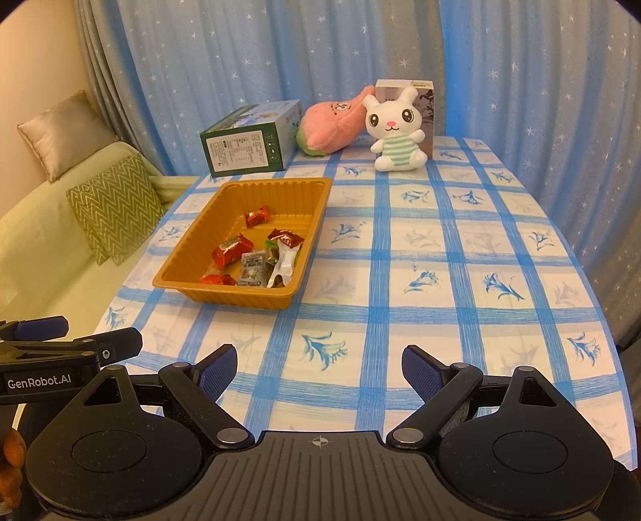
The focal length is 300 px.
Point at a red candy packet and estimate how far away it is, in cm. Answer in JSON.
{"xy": [230, 250], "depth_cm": 45.4}
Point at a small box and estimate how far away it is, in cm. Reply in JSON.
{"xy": [252, 140], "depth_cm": 63.6}
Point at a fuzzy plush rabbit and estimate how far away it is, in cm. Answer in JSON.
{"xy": [392, 122], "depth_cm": 54.9}
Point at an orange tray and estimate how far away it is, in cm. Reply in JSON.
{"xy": [297, 203], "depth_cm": 53.2}
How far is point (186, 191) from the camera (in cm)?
68.8
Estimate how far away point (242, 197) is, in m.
0.546
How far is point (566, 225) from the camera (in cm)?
77.9
